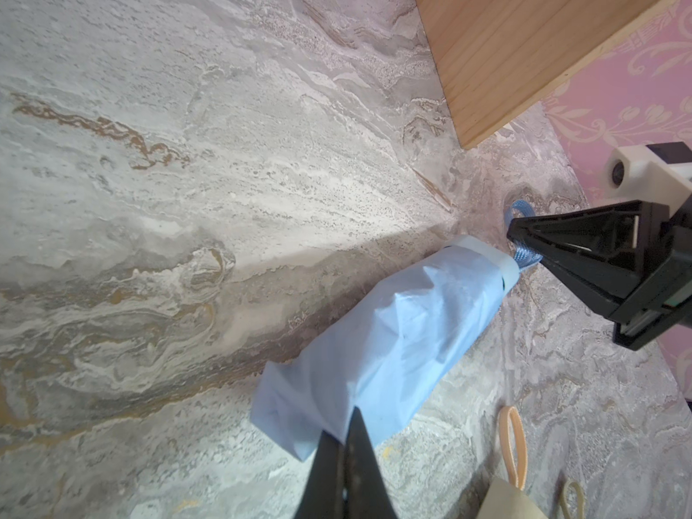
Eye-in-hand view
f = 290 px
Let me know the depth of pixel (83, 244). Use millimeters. 131 mm.
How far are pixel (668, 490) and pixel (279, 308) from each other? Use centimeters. 46.5 cm.
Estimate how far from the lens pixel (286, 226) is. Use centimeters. 18.2 cm.
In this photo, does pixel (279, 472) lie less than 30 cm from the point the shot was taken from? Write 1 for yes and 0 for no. 1
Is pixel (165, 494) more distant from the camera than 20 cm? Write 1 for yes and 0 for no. 0
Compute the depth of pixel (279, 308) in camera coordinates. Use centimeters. 16.6 cm.
